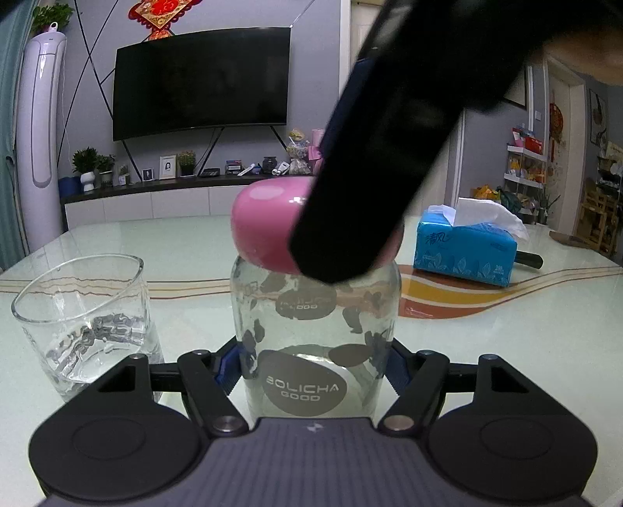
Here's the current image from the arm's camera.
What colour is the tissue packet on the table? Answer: Bright blue
What's the distance from my viewpoint to the table at pixel 506,343 (feet)? Answer in JSON. Answer: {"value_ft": 0.6}
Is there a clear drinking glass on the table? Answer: Yes, a clear glass is standing on the left side of the table.
Determine the distance from the spot at 508,183 to the table at pixel 506,343. In feet, please. Answer in JSON. Answer: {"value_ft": 10.9}
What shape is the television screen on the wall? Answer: Rectangular
